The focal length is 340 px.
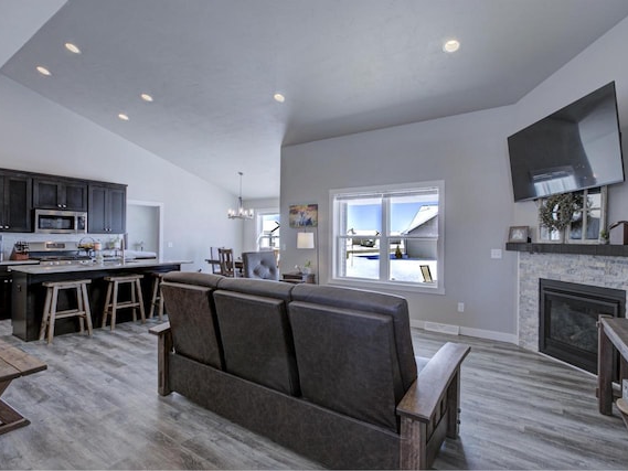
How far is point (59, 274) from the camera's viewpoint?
4.34 meters

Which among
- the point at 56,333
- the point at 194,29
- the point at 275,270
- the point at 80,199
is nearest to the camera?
the point at 194,29

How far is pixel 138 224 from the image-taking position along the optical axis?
8592mm

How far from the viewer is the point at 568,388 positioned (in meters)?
2.82

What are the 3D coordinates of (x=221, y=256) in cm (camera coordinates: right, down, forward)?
(-209, 48, 767)

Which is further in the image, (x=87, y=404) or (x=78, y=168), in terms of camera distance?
(x=78, y=168)

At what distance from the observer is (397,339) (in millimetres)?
1533

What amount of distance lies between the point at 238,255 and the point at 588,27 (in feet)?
29.4

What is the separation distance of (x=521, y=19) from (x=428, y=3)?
820 millimetres

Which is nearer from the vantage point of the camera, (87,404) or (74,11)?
(87,404)

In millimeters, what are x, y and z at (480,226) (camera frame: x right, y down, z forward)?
(2192, -116, 4360)

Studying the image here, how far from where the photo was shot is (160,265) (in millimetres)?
5340

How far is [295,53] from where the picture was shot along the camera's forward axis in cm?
371

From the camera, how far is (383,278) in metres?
5.26

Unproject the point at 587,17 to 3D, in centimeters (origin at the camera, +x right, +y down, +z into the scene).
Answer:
(233, -186, 280)

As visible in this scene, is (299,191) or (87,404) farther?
(299,191)

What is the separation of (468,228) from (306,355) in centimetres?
347

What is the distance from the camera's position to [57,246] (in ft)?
21.2

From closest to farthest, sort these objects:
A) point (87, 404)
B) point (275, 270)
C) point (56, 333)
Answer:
1. point (87, 404)
2. point (56, 333)
3. point (275, 270)

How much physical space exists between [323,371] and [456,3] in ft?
9.95

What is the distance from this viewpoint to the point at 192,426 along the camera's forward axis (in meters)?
2.25

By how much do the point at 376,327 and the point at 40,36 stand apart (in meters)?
5.84

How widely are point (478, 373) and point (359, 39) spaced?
11.3ft
